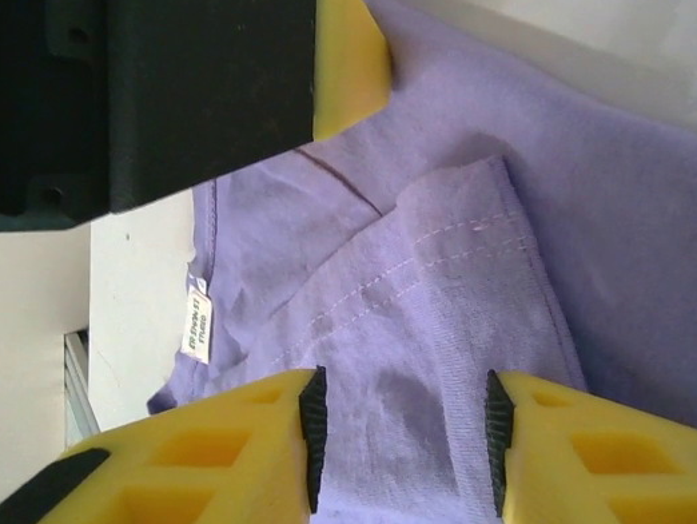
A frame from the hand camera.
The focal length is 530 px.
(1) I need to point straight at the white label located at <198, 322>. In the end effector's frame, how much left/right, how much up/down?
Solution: Left 9.9 cm / down 9.0 cm.
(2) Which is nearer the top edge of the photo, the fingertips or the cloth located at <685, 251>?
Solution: The cloth located at <685, 251>.
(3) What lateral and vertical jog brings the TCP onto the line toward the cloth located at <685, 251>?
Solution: Right 4.8 cm / up 2.5 cm.
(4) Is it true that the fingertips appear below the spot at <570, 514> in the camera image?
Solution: No.
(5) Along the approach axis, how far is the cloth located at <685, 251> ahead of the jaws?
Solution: 0.8 cm.
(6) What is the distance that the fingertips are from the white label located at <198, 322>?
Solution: 18.5 cm.
